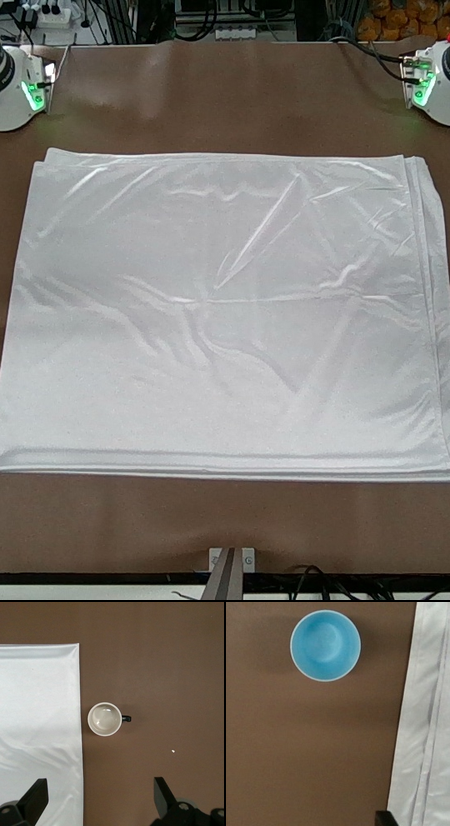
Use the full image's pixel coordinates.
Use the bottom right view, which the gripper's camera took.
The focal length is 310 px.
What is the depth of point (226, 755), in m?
0.46
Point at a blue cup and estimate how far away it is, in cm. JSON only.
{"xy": [325, 646], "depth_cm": 41.2}
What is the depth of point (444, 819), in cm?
47.5
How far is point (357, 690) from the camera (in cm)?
43.0
